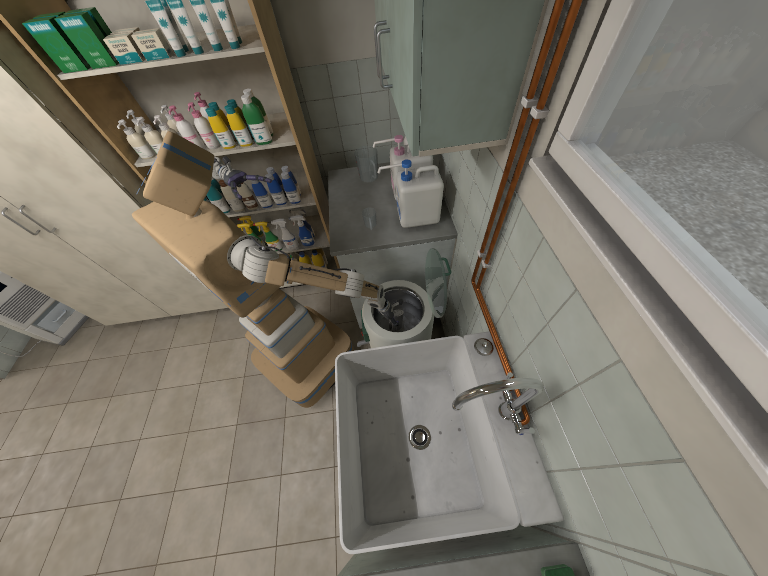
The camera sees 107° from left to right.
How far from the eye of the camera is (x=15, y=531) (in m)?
1.536

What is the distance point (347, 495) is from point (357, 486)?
155 millimetres

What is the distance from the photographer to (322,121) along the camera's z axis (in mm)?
1611

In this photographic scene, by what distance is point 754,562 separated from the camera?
1.118 ft

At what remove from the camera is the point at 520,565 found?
69.3cm

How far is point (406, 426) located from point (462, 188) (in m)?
1.015

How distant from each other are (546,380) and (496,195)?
0.528 meters

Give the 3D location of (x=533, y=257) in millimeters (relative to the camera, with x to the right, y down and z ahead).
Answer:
(380, -77, 722)

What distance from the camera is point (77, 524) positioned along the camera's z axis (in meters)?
1.533

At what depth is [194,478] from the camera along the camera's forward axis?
161.3 centimetres

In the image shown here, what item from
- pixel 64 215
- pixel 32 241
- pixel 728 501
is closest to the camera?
pixel 728 501

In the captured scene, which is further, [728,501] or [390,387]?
[390,387]

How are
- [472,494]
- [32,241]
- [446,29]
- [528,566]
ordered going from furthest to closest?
[32,241], [472,494], [528,566], [446,29]

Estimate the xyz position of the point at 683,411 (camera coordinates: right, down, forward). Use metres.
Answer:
(0.420, 0.173, 0.399)

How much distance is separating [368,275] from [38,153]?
1.429 m

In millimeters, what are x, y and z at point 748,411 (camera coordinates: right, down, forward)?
(413, 140, 323)

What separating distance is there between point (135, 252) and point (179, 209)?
1158 mm

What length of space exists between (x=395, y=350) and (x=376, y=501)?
55.6 cm

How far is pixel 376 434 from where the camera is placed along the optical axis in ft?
3.859

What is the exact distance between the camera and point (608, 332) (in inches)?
20.23

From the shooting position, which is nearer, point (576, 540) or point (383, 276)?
point (576, 540)

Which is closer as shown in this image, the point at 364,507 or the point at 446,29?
the point at 446,29

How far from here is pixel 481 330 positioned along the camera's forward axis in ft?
3.939
